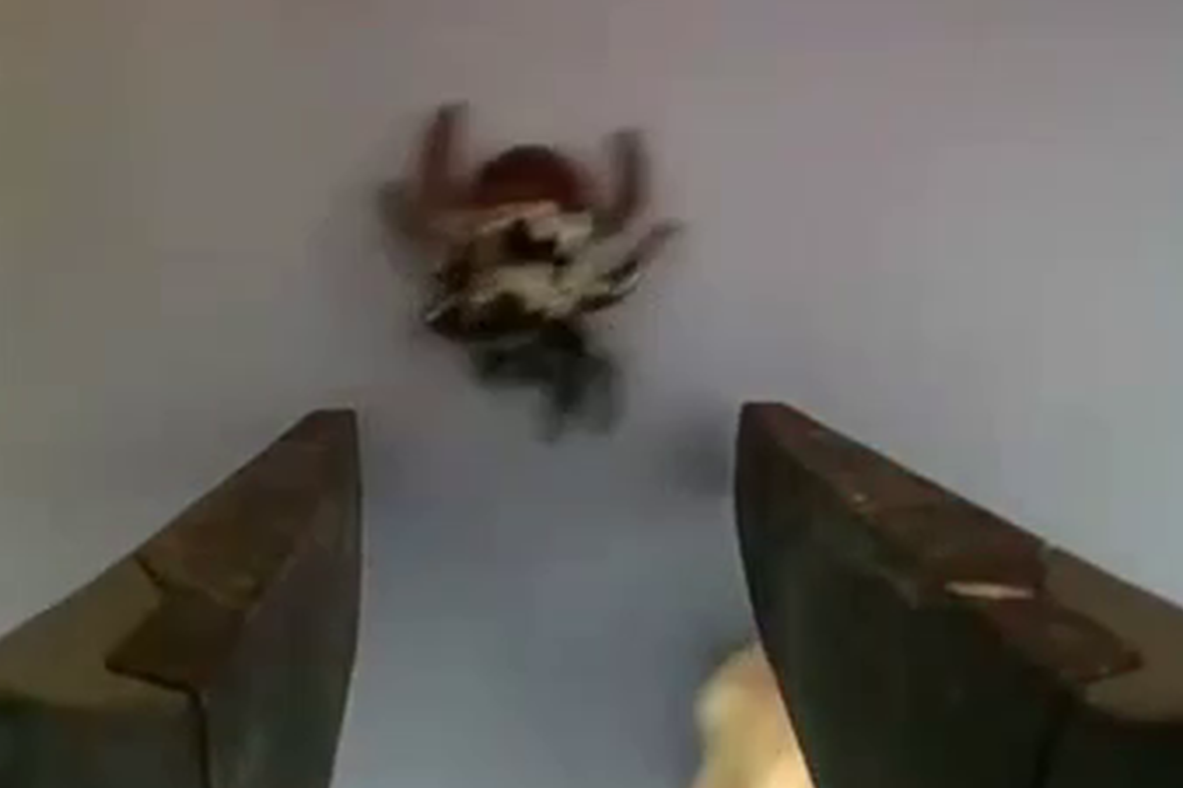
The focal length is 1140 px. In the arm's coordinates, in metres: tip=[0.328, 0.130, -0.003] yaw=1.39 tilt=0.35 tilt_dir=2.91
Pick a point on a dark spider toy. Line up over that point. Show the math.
Dark spider toy: at (523, 285)
Where the gripper would land: (541, 480)
Offset right in the image ~ -0.002 m
Offset up in the image ~ 0.019 m
Image right, in the arm's axes = (cos(yaw), sin(yaw)) = (cos(1.39), sin(1.39)) = (0.180, 0.984)
Image up, in the arm's axes = (-sin(yaw), cos(yaw)) = (-0.984, 0.180)
Move = offset right * image right + offset up * image up = -0.002 * (0.180, 0.984) + 0.019 * (-0.984, 0.180) = (-0.019, 0.001) m
Target = tip + move = (0.328, 0.130) + (-0.019, 0.001) = (0.309, 0.131) m
Length of the move = sqrt((-0.019)**2 + 0.001**2) = 0.019 m
Already lined up (within 0.02 m)? 0.019 < 0.02, so yes
